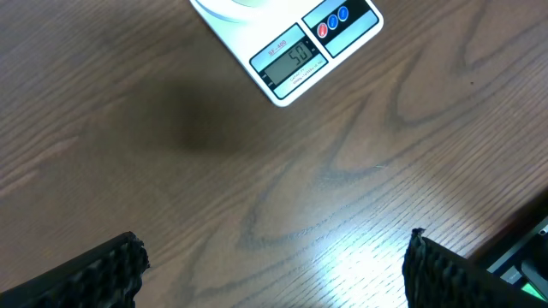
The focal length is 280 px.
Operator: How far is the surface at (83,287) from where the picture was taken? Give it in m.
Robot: 0.070
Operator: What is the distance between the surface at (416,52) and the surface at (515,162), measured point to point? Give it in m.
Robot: 0.159
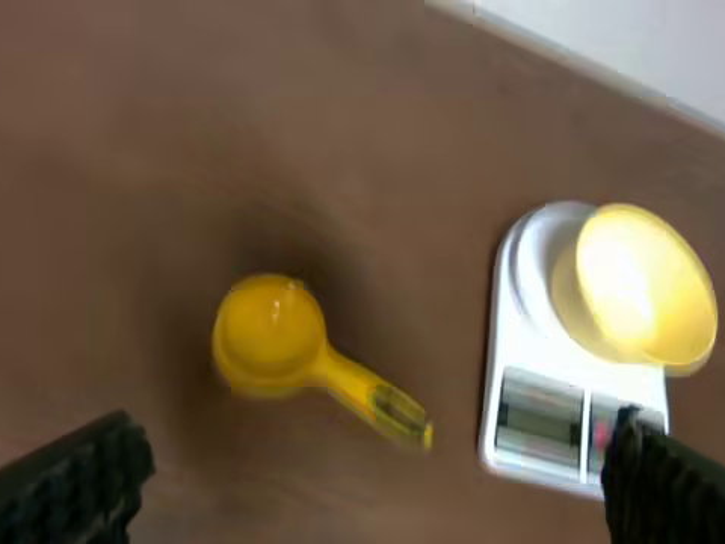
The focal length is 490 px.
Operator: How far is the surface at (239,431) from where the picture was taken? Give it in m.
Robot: 0.285
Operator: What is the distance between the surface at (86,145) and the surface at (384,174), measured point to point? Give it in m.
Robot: 0.213
